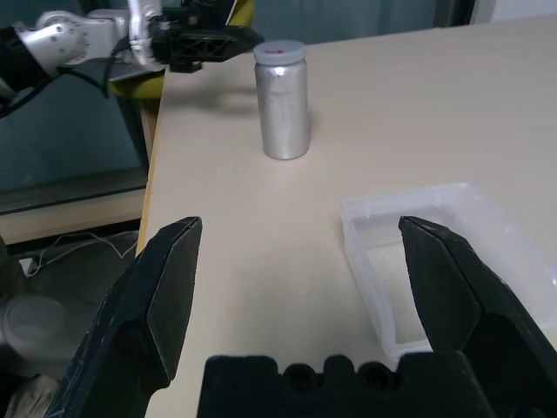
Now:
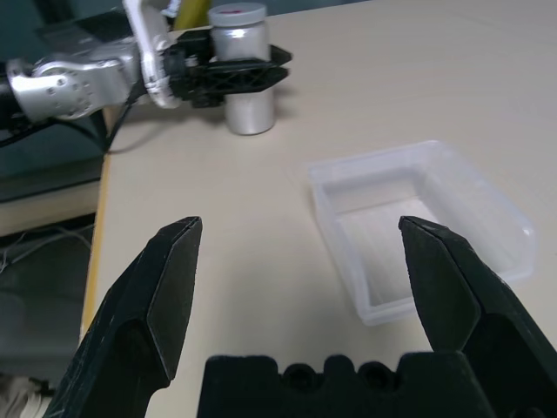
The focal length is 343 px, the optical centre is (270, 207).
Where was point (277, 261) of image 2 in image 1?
[305, 291]
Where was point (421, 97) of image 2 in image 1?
[454, 133]
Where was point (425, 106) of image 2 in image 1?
[457, 144]
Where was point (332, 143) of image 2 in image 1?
[363, 176]
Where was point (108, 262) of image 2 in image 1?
hidden
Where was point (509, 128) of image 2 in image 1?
[543, 170]
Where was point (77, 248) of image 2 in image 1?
[106, 255]
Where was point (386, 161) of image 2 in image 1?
[416, 200]
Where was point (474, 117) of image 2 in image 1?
[507, 157]
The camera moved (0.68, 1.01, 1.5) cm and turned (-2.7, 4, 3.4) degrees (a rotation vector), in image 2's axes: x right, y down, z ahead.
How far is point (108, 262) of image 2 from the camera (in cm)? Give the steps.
Same point in image 1: hidden, so can't triangulate
Depth by eye ≈ 24.5 cm
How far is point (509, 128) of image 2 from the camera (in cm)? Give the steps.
Same point in image 1: (543, 170)
Lens distortion: too large to triangulate
Depth by eye ≈ 33.1 cm
